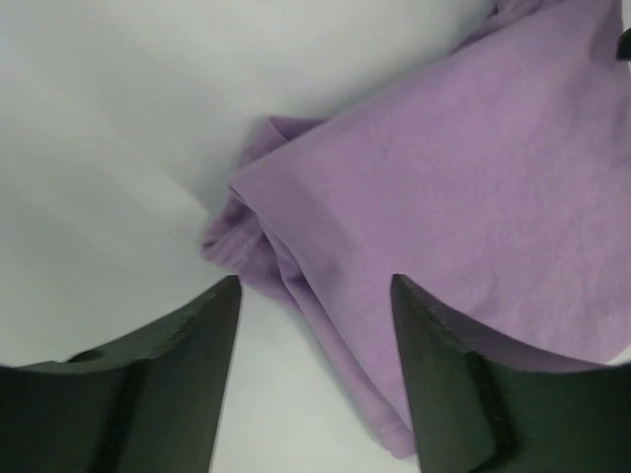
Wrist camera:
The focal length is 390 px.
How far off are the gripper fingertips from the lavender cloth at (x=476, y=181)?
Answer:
126 millimetres
